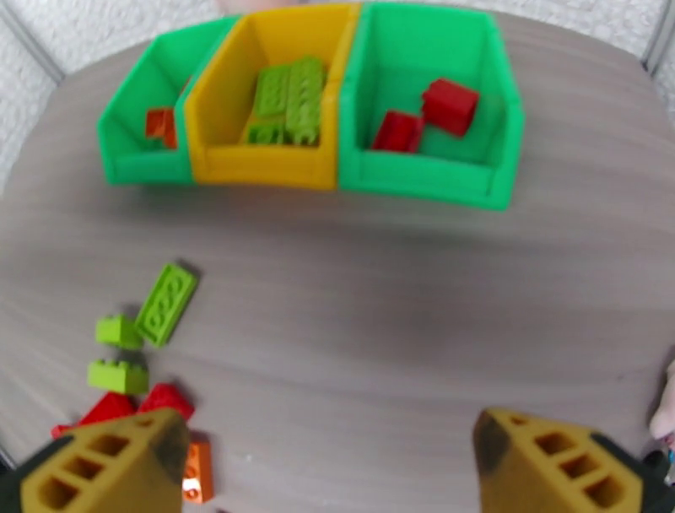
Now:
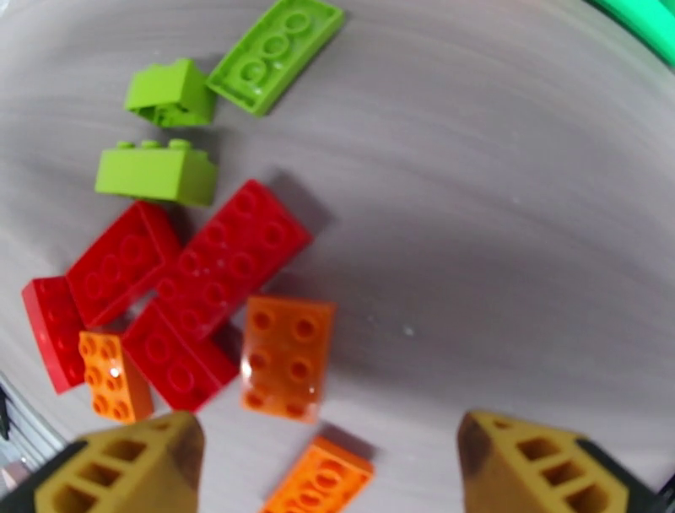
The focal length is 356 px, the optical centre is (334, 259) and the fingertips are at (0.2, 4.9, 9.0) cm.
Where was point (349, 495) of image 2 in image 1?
out of view
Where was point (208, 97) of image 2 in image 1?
[137, 335]
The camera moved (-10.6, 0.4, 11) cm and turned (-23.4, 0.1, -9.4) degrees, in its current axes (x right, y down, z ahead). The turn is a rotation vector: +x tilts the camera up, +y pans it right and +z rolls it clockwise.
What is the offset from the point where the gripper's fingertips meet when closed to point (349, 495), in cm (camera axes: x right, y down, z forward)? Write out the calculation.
Match in image 1: out of view, so can't triangulate
Estimated depth ≈ 13.5 cm
Right of the camera ≈ 0.7 cm
Down from the camera ≈ 11.0 cm
Offset = (right, down, depth) - fingertips = (0.7, 11.0, 13.5) - (0.2, 4.9, 9.0) = (0.5, 6.1, 4.5) cm
Would closing now pinch that exact spot? no
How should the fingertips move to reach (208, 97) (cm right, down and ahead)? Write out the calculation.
Match in image 1: (137, 335)
Lens distortion: too large to triangulate
Estimated depth ≈ 14.1 cm
Right of the camera ≈ -5.7 cm
Down from the camera ≈ -7.4 cm
Offset = (right, down, depth) - fingertips = (-5.7, -7.4, 14.1) - (0.2, 4.9, 9.0) = (-5.9, -12.3, 5.1) cm
Would closing now pinch that exact spot? no
